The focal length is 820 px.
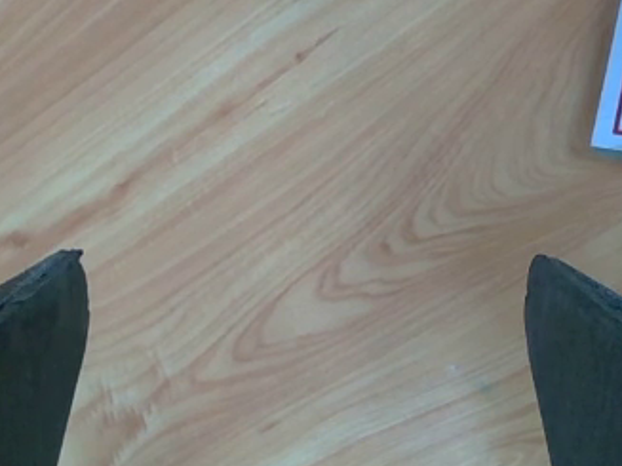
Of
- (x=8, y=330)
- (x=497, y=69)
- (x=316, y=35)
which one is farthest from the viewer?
(x=316, y=35)

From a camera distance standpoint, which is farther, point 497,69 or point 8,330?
point 497,69

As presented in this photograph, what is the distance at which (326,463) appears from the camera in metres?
0.316

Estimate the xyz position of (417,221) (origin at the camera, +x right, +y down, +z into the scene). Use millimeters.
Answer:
(39, -5, 305)

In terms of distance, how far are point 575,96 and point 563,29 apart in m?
0.024

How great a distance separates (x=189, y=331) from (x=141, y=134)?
0.275 feet

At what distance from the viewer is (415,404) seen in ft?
1.002

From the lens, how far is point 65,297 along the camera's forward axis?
134 mm

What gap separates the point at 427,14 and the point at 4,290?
0.728ft

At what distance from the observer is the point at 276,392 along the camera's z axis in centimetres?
32.2

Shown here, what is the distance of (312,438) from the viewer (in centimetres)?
31.8

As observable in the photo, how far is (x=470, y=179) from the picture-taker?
11.78 inches

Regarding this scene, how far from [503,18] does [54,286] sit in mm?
218

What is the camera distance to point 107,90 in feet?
1.135

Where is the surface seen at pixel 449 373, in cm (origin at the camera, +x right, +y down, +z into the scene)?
(5.0, 5.1, 30.2)

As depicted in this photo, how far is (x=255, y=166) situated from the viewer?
325 mm

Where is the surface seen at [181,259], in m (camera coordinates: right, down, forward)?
(-0.052, 0.010, 0.335)

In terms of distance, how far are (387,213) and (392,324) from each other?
4.1cm

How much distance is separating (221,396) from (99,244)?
8.2 cm

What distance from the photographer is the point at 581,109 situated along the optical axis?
0.942ft

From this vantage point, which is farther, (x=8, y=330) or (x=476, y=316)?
(x=476, y=316)

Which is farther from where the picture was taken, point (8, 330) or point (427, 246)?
point (427, 246)

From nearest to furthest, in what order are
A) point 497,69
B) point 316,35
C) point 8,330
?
point 8,330 → point 497,69 → point 316,35
